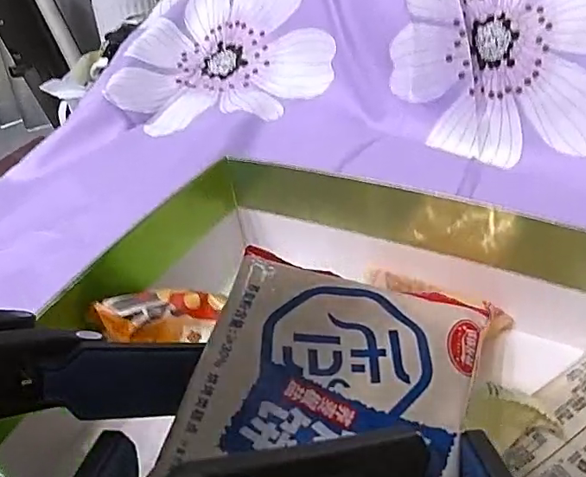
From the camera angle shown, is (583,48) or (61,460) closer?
(61,460)

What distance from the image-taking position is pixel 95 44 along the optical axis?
1323 mm

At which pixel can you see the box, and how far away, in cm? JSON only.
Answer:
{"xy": [468, 221], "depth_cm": 23.5}

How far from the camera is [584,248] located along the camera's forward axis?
0.687ft

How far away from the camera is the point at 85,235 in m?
0.37

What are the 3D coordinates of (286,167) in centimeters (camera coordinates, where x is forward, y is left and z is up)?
(27.4, 0.3, 3.7)

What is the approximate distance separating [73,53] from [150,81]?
0.86 metres

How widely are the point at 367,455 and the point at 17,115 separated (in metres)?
2.19

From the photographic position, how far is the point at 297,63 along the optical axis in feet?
1.73

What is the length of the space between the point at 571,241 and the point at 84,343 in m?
0.20

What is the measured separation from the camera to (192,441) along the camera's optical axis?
0.10 metres

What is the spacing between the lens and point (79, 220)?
1.263 feet

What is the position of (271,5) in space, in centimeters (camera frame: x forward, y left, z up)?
(52.8, 2.3, 24.9)

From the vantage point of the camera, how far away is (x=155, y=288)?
26.3cm

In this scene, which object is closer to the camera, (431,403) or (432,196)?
(431,403)

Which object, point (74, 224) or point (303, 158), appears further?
point (303, 158)

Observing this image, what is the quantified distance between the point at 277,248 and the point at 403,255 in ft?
0.26

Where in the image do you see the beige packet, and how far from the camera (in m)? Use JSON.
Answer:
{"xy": [356, 361], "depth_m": 0.116}

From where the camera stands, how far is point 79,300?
22.0cm
